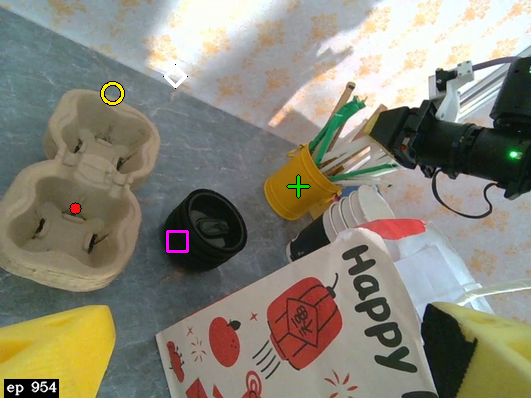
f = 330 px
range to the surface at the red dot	12.3 inches
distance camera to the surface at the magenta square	14.3 inches
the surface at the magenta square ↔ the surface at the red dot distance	4.2 inches
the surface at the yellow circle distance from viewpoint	18.5 inches
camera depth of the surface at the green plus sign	21.1 inches
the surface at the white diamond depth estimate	23.1 inches
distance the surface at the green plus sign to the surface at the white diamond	11.8 inches
